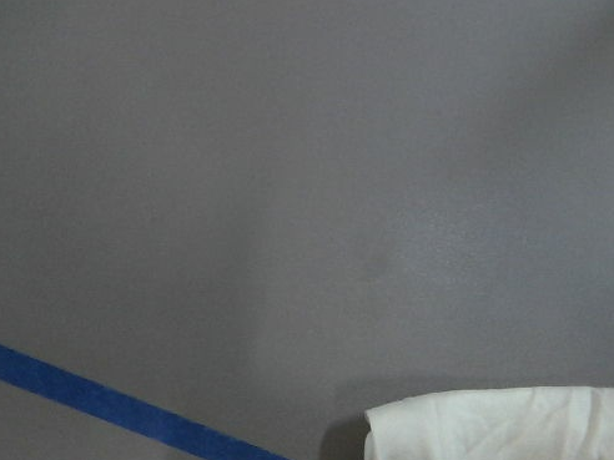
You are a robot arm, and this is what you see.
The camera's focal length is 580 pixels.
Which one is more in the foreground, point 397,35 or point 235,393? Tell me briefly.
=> Looking at point 397,35 and point 235,393, the camera sits closer to point 235,393.
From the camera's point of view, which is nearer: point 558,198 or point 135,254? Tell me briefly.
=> The nearer to the camera, of point 558,198 and point 135,254, is point 135,254.
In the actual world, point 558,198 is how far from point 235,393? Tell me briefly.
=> Going straight from point 558,198 to point 235,393 covers 7 in.
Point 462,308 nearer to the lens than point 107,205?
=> no
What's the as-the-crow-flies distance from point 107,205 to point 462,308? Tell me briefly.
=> distance from point 107,205 to point 462,308 is roughly 6 in
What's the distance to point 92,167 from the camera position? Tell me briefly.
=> The z-distance from the camera to point 92,167 is 8 in.
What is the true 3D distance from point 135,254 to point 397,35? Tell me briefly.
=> The segment joining point 135,254 and point 397,35 has a length of 6 in.
